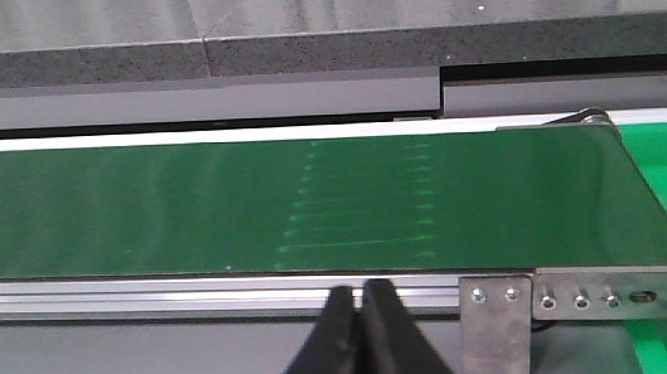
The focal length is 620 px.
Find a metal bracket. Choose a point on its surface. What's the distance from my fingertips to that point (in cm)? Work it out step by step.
Where the fingertips would meet: at (367, 329), depth ≈ 11.7 cm
Metal bracket: at (494, 301), depth ≈ 29.1 cm
Ahead = object depth - fingertip depth = 29.1 - 11.7 = 17.4 cm
Right of the fingertips ≈ 6.1 cm
Down from the fingertips ≈ 3.4 cm
Straight-line distance = √(ahead² + right² + down²) = √(17.4² + 6.1² + 3.4²) = 18.7 cm
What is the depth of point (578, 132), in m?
0.40
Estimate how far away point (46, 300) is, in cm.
32.2
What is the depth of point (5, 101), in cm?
63.8
